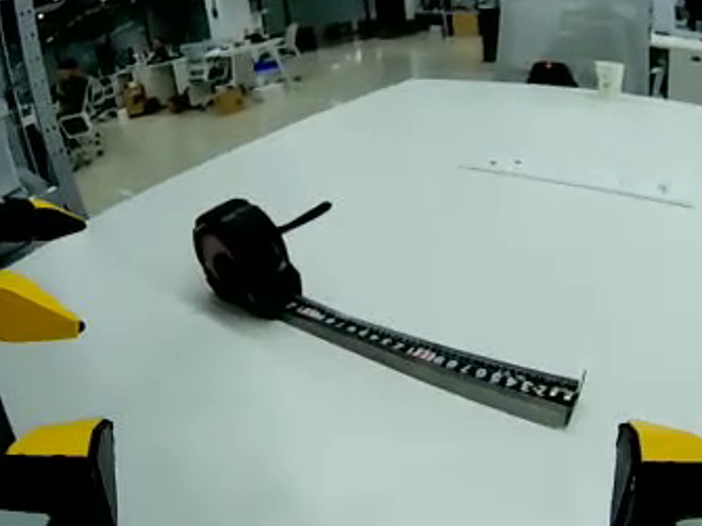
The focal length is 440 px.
**Question:** Report the depth value at pixel (97, 237). In inches, please. Roughly is fine.
**Answer:** 21 inches

**Question:** Report the depth value at pixel (286, 40). In inches, please. Roughly is fine.
**Answer:** 195 inches

**Question:** Report the depth value at pixel (642, 40). In inches, please. Roughly is fine.
**Answer:** 33 inches

**Question:** Report the depth value at pixel (380, 122). In inches, please. Roughly is fine.
**Answer:** 32 inches

**Question:** Report the depth value at pixel (434, 223). In inches, please. Roughly is fine.
**Answer:** 17 inches

**Question:** Report the depth value at pixel (235, 76). In inches, please. Roughly is fine.
**Answer:** 176 inches

**Question:** What's the depth of pixel (126, 172) in this frame in inches? Roughly is fine.
**Answer:** 127 inches

